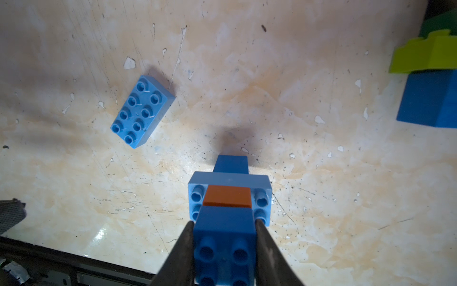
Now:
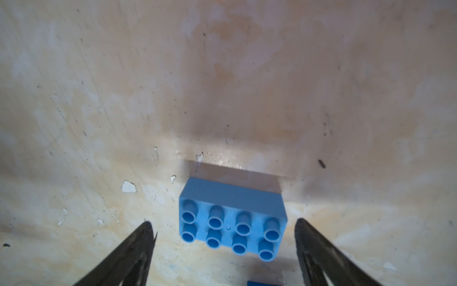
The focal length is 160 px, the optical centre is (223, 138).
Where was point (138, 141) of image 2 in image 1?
[141, 19]
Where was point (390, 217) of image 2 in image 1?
[312, 71]
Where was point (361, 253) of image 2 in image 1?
[298, 108]
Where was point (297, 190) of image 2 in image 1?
[250, 53]
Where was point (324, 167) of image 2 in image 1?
[265, 31]
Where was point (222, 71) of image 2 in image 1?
out of view
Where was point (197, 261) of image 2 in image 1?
[178, 138]
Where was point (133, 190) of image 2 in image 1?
[133, 66]
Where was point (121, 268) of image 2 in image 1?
on the gripper
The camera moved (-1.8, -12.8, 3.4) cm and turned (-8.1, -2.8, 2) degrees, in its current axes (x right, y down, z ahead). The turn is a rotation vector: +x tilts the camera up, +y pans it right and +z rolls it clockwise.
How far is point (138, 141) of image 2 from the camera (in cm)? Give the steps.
Same point in image 1: (141, 19)
Lens distortion: small, but non-square pixels can throw off triangulation
Depth ≈ 10.9 cm
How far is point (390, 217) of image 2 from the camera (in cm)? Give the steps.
Same point in image 1: (312, 71)
Lens distortion: small, but non-square pixels can throw off triangulation
Depth ≈ 10.1 cm
